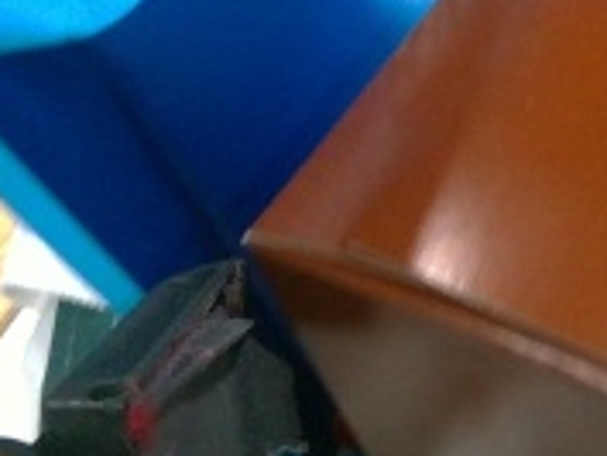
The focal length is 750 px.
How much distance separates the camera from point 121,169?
91mm

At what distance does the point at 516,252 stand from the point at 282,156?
47 mm

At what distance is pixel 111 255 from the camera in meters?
0.093

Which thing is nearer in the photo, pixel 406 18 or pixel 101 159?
pixel 101 159

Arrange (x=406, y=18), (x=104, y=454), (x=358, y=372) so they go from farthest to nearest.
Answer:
(x=406, y=18)
(x=358, y=372)
(x=104, y=454)

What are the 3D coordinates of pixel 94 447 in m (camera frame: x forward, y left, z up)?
(0.068, 0.018, -0.019)

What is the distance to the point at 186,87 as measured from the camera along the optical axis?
9.4cm

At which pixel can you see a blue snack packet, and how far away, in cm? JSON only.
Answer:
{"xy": [183, 66], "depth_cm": 9.3}

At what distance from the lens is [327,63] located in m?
0.112

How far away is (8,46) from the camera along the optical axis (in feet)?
0.257

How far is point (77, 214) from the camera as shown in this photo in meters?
0.088

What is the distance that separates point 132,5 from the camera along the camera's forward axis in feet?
0.285

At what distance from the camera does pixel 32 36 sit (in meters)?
0.080

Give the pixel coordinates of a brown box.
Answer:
[560, 204]

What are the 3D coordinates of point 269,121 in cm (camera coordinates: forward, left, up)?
(10.5, 0.4, 1.4)

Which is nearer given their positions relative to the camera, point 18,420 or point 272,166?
point 272,166

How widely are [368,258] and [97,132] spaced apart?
34 millimetres
